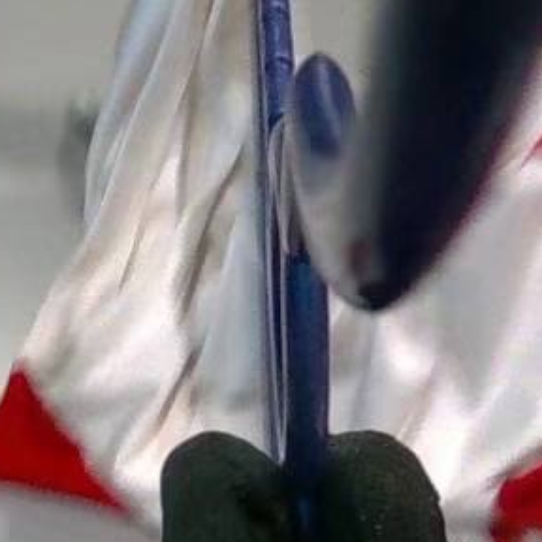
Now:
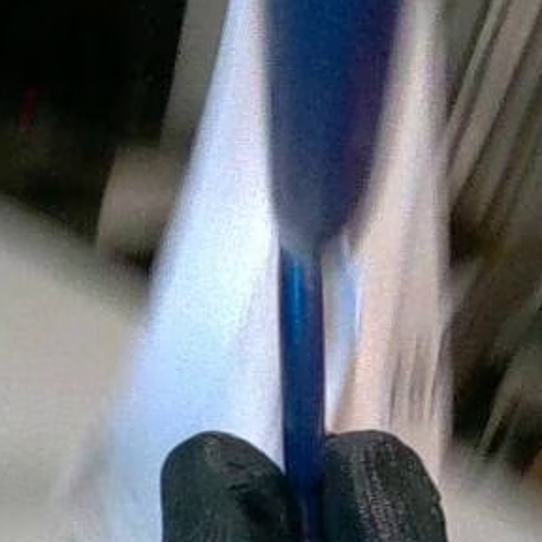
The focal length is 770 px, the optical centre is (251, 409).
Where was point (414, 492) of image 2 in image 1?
on the gripper
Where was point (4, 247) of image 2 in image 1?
out of view
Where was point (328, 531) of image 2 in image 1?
on the gripper
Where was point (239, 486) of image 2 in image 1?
on the gripper
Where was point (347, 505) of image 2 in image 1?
on the gripper
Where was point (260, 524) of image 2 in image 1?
on the gripper
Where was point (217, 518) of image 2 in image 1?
on the gripper
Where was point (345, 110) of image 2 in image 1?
on the gripper
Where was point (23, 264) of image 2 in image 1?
out of view
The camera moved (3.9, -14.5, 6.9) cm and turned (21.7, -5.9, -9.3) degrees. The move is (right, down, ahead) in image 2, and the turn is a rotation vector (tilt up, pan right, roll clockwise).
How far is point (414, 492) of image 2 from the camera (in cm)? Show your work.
Match in image 1: it moves with the camera, so can't triangulate
Depth by eye ≈ 8.1 cm
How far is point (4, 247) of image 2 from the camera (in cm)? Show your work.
Match in image 1: out of view, so can't triangulate
Depth by eye ≈ 95.3 cm
